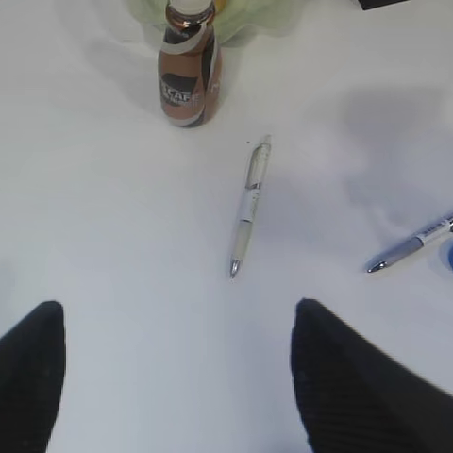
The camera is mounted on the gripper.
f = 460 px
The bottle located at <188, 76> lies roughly 0.30 m from the fingertips.
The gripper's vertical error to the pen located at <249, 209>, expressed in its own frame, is 0.08 m down.
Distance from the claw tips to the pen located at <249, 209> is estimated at 0.32 m.
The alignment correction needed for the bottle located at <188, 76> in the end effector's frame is 0.01 m to the right and 0.04 m up.
